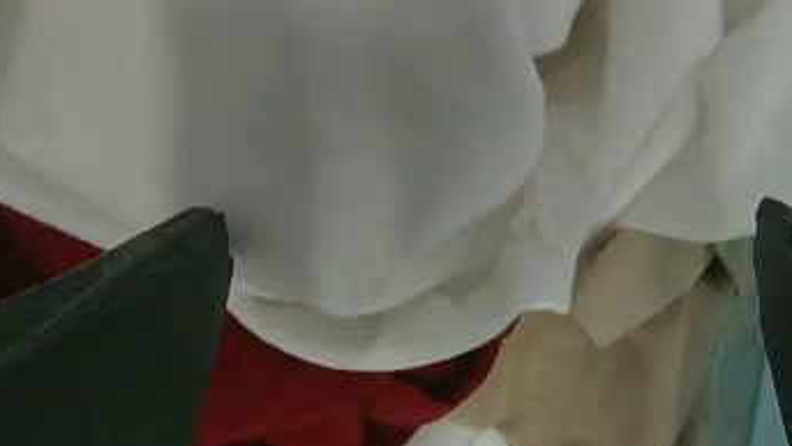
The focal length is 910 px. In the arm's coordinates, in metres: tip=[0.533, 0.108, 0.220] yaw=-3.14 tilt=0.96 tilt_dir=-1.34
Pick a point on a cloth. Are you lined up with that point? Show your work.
Cloth: pixel (347, 433)
Spot straight below the gripper: (612, 198)
Error right in the picture: about -0.063 m
Error up in the picture: about -0.060 m
Picture right, in the arm's axes = (cos(yaw), sin(yaw)) = (cos(-3.14), sin(-3.14)) = (-1.000, -0.002)
Picture up, in the arm's axes = (-sin(yaw), cos(yaw)) = (0.002, -1.000)
Move = error right * picture right + error up * picture up = -0.063 * (-1.000, -0.002) + (-0.060) * (0.002, -1.000) = (0.063, 0.060) m
New position = tip + move = (0.533, 0.108) + (0.063, 0.060) = (0.596, 0.168) m
Length of the move = sqrt(0.063^2 + 0.060^2) = 0.087 m
Lined up (within 0.02 m)? 0.087 >= 0.02, so no
